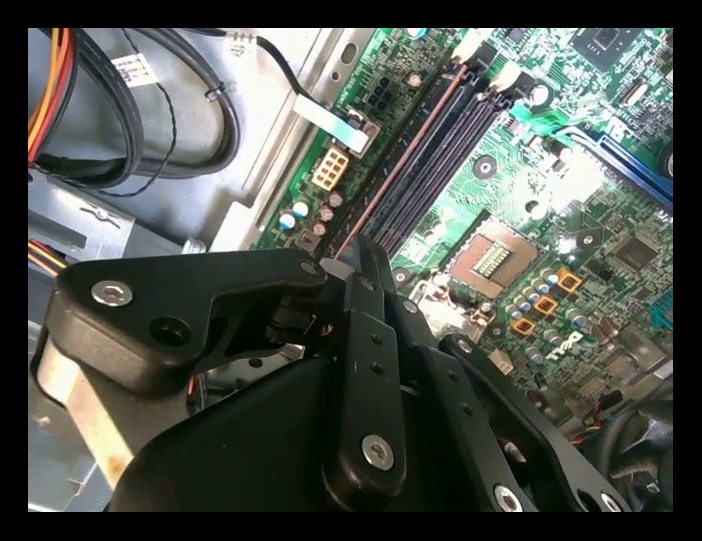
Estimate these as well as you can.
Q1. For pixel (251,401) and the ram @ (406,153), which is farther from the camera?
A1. The ram @ (406,153)

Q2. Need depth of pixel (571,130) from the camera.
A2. 18.0 cm

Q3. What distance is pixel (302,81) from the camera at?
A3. 19.5 cm

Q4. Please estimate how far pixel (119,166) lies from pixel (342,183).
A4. 10.9 cm

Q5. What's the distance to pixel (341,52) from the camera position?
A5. 18.6 cm

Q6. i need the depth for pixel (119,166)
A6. 19.2 cm

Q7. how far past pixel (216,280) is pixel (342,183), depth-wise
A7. 11.4 cm

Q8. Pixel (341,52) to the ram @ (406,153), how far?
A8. 6.3 cm

